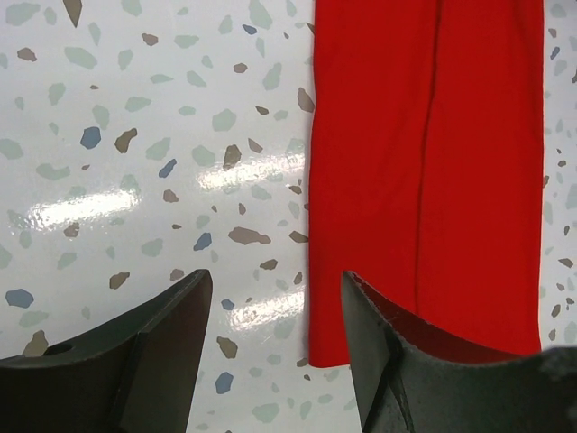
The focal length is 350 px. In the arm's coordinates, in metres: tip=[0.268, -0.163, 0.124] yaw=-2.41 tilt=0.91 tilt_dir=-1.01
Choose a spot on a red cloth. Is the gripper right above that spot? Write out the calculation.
Red cloth: at (425, 185)
Going straight down, the gripper lands at: (248, 260)
Offset right in the image ~ 0.148 m
Offset up in the image ~ 0.061 m
Image right, in the arm's axes = (cos(yaw), sin(yaw)) = (cos(-2.41), sin(-2.41)) = (-0.744, -0.668)
Image up, in the arm's axes = (-sin(yaw), cos(yaw)) = (0.668, -0.744)
Move = offset right * image right + offset up * image up = 0.148 * (-0.744, -0.668) + 0.061 * (0.668, -0.744) = (-0.069, -0.144) m
Target = tip + move = (0.268, -0.163) + (-0.069, -0.144) = (0.199, -0.307) m
Length of the move = sqrt((-0.069)**2 + (-0.144)**2) = 0.160 m
Lined up (within 0.02 m)? 0.160 >= 0.02, so no
